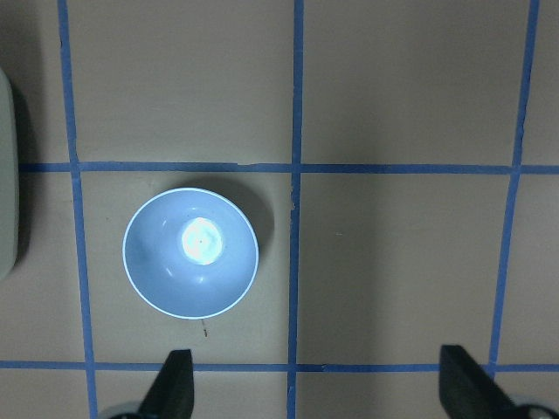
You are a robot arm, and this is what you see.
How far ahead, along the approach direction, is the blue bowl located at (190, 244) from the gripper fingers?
29.3cm
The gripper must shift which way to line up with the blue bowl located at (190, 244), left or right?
Left
